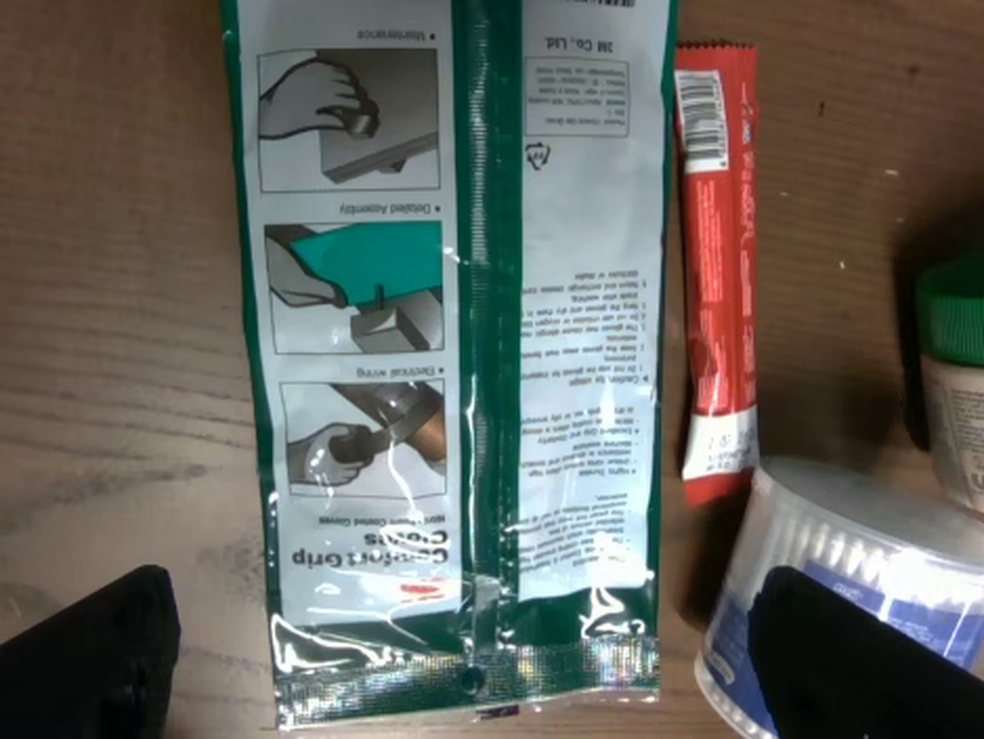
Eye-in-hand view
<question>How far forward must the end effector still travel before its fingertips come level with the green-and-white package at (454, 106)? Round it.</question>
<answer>14 cm</answer>
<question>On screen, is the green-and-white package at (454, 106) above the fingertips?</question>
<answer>yes</answer>
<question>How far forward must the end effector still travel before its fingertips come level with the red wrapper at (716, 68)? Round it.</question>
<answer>17 cm</answer>
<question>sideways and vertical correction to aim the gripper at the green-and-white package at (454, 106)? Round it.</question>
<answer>0 cm to the left, 5 cm up</answer>
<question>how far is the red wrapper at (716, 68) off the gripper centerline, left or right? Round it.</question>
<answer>8 cm to the right</answer>
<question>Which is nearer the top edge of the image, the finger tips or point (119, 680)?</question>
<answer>the finger tips</answer>
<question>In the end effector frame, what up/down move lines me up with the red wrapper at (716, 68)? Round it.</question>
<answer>6 cm up</answer>
